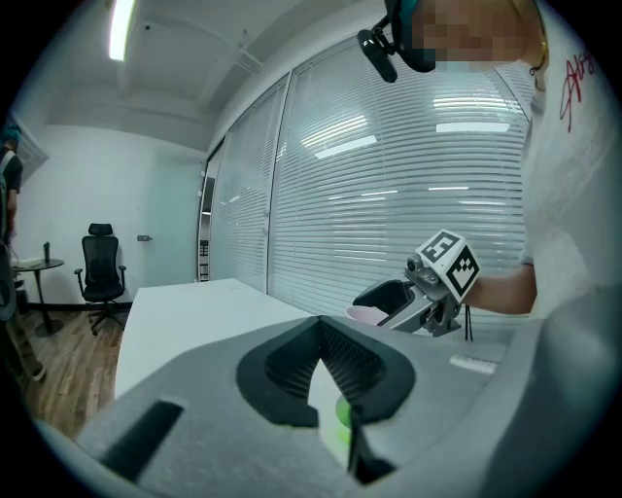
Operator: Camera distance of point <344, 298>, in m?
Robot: 0.506 m
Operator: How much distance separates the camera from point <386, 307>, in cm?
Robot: 24.2 cm
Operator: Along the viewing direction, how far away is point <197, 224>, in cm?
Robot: 188.8 cm
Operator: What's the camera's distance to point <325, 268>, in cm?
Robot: 55.5 cm
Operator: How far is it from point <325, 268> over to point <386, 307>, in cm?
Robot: 32.8 cm
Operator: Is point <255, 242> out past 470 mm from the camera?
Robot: yes
